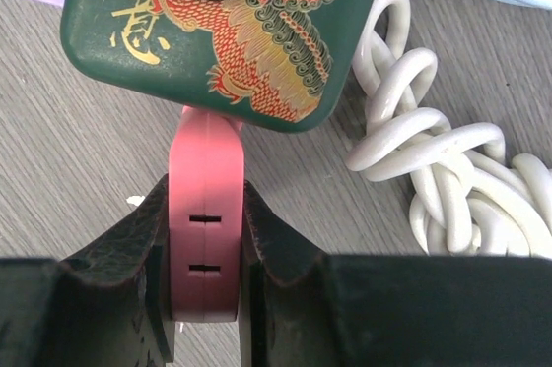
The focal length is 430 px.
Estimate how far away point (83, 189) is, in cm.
18.5
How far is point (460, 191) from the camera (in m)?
0.142
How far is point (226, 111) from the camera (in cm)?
8.1
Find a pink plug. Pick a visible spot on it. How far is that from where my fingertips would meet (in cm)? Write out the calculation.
Where the fingertips would meet: at (207, 187), depth ≈ 14.9 cm
Pink plug: at (205, 210), depth ≈ 9.8 cm
Forward = object depth - fingertip depth = 9.8 - 14.9 = -5.1 cm
Right of the fingertips ≈ 0.1 cm
Down from the fingertips ≈ -0.1 cm
Distance = √(forward² + right² + down²) = √((-5.1)² + 0.1² + (-0.1)²) = 5.1 cm
